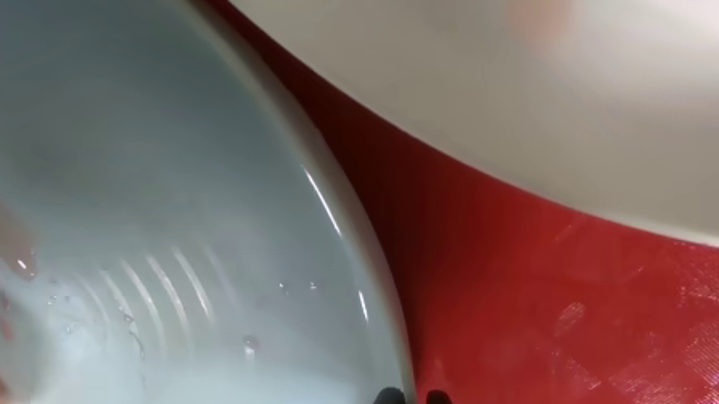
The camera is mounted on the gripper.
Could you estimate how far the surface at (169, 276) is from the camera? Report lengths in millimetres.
111 millimetres
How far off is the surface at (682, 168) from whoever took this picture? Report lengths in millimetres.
57 millimetres
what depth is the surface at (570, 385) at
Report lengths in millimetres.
91 millimetres
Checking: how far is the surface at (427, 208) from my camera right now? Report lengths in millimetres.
86 millimetres
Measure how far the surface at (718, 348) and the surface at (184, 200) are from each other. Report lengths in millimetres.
96 millimetres
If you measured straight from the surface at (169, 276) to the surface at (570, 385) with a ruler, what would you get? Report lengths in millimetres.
82 millimetres
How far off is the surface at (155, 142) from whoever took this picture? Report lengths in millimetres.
97 millimetres
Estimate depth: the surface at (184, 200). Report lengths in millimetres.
100 millimetres
